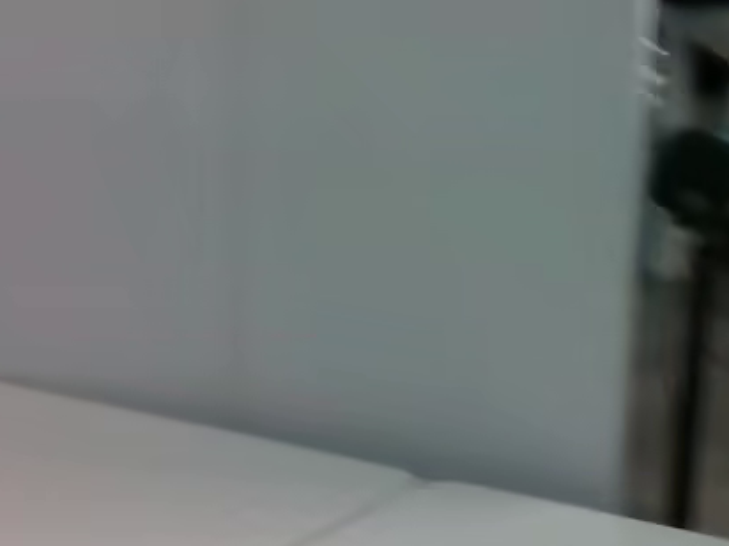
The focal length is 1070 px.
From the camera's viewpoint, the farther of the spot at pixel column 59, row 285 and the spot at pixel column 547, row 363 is the spot at pixel column 59, row 285.
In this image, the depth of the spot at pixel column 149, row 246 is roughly 113.7 cm.
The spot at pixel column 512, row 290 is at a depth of 94.9 cm.
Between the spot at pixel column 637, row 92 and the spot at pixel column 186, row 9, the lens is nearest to the spot at pixel column 637, row 92.
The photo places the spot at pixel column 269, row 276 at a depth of 107.0 cm.
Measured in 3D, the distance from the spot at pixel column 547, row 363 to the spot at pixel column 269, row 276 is 29.5 cm.
